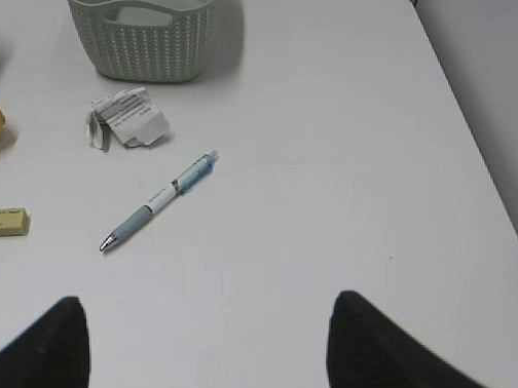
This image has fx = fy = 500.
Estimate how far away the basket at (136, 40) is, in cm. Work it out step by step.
Real size ≈ 12.9 cm
Edges: (81, 41), (212, 41)
Apparent size = 212 - 81 = 131 px
Distance = focal length × real size / apparent size = 500 × 12.9 / 131 = 49.2 cm
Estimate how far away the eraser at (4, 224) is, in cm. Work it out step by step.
Real size ≈ 2.2 cm
Edges: (3, 209), (5, 235)
Apparent size = √((5 - 3)² + (235 - 209)²) = 26 px
Distance = focal length × real size / apparent size = 500 × 2.2 / 26 = 42.3 cm
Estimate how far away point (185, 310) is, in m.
0.371
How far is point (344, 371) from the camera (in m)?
0.110
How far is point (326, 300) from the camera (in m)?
0.379
